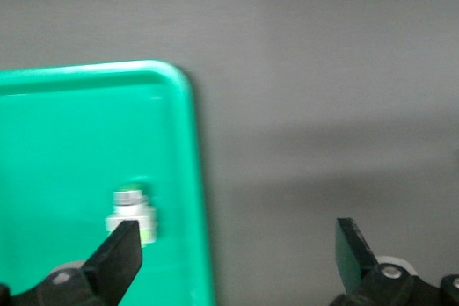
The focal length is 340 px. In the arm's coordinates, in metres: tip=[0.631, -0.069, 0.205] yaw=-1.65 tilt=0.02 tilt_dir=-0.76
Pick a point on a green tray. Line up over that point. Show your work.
Green tray: pixel (68, 134)
Spot straight below the gripper: (249, 157)
Gap right in the picture: about -0.195 m
Gap up in the picture: about 0.030 m
Picture right, in the arm's axes = (cos(yaw), sin(yaw)) = (cos(-1.65), sin(-1.65)) = (-0.079, -0.997)
Picture up, in the arm's axes = (-sin(yaw), cos(yaw)) = (0.997, -0.079)
Move = gap right * picture right + gap up * picture up = -0.195 * (-0.079, -0.997) + 0.030 * (0.997, -0.079) = (0.045, 0.192) m
New position = tip + move = (0.631, -0.069) + (0.045, 0.192) = (0.676, 0.123) m
Distance to move = sqrt(0.045^2 + 0.192^2) = 0.197 m
Lined up before moving (within 0.02 m)? 0.197 >= 0.02, so no
